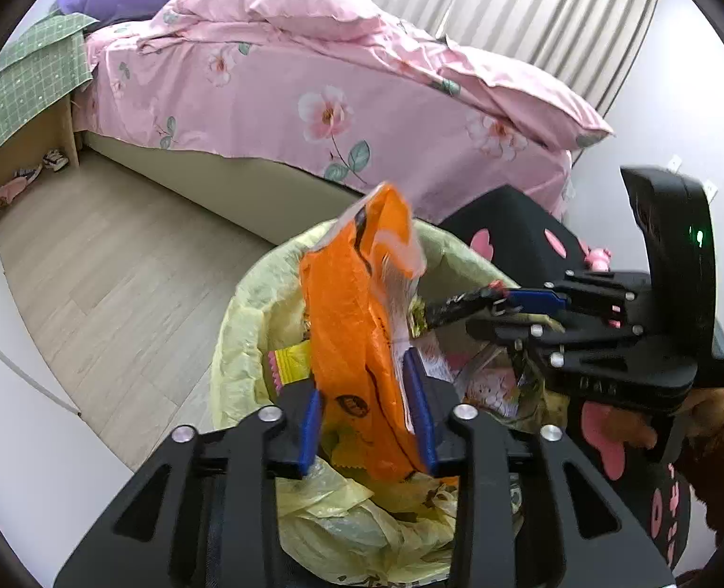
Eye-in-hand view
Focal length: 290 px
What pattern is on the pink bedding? Flowers with green leaves
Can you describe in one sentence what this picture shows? A gripper holds a crumpled orange wrapper over a lined bin of rubbish in a bedroom, with another black gripper reaching in from the right.
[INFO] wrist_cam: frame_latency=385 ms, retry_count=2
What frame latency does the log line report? The log line reports a frame latency of 385 ms.
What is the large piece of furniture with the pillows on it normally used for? Sleeping
How far is the pink floral cover at <320, 97> from where the picture was taken? Answer in cm. 45.7 centimeters
